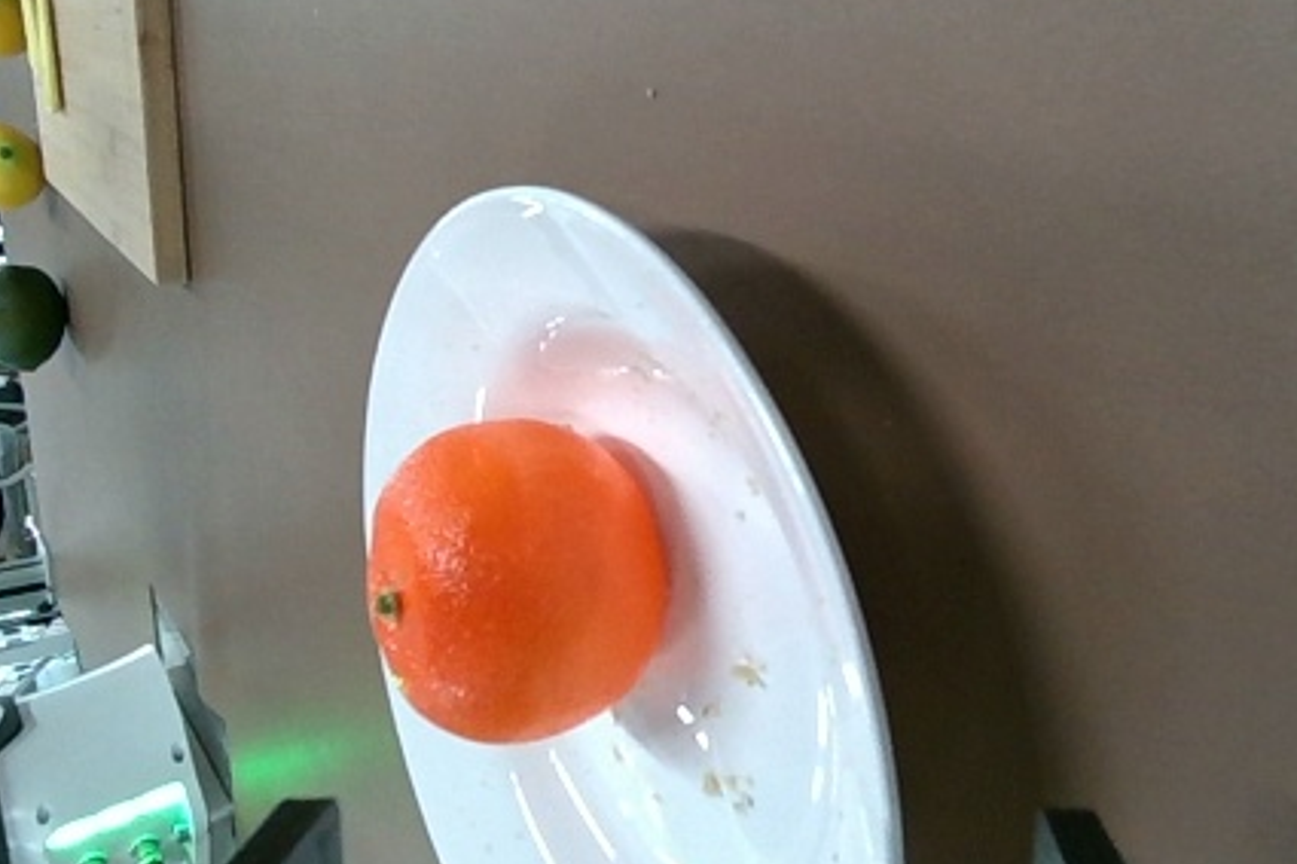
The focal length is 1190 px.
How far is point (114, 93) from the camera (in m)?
0.635
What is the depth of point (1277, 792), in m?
0.168
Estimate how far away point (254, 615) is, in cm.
61.1
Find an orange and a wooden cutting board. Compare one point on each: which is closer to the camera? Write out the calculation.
Orange: pixel (514, 551), depth ~ 23.8 cm
Wooden cutting board: pixel (114, 132), depth ~ 64.9 cm
Depths: 23.8 < 64.9
Closer: orange
